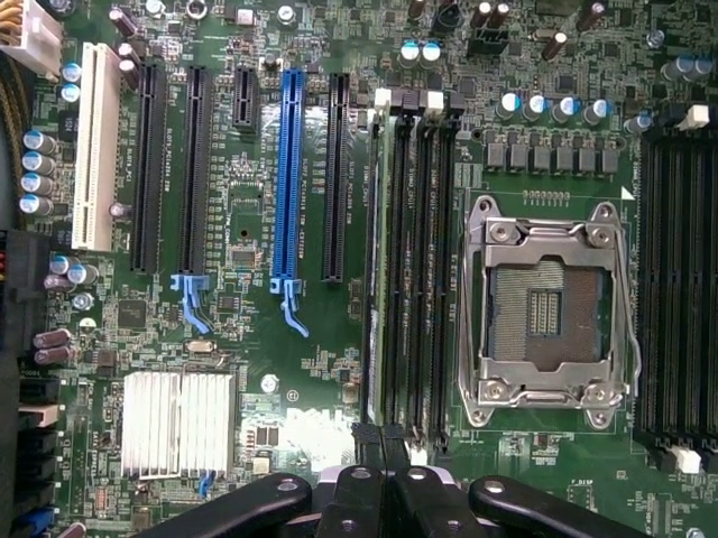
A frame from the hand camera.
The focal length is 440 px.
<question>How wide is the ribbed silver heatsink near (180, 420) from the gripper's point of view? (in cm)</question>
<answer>4.5 centimeters</answer>
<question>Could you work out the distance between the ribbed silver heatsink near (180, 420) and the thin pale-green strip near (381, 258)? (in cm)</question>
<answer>10.9 centimeters</answer>
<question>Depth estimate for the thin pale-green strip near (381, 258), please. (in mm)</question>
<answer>187 millimeters</answer>
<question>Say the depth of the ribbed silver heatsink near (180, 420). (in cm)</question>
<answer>18.4 centimeters</answer>
